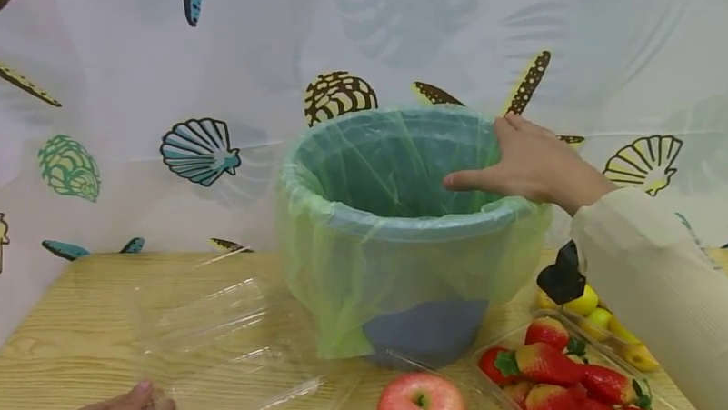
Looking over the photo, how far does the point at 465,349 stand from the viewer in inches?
20.25

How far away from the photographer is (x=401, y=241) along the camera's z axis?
1.108 feet

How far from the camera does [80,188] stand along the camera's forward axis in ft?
2.080

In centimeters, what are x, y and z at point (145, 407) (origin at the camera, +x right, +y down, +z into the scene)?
(-19.0, 19.5, 40.7)

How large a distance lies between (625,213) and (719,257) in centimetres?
50.0

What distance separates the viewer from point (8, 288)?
0.585 meters

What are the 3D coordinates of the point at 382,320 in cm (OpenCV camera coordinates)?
(1.9, 12.4, 46.0)

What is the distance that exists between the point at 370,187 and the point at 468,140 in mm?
118

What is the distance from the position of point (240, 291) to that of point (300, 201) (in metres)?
0.303

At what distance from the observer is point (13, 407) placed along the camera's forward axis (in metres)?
0.488

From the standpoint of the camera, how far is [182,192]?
631mm

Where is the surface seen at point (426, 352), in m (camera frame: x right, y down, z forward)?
(0.066, 0.169, 0.486)

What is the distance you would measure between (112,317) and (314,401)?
0.969ft

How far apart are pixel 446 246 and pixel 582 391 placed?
0.222m

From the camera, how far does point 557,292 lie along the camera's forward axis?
34.4 centimetres

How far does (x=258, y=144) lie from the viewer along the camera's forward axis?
1.924ft

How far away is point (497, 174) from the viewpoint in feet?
1.197
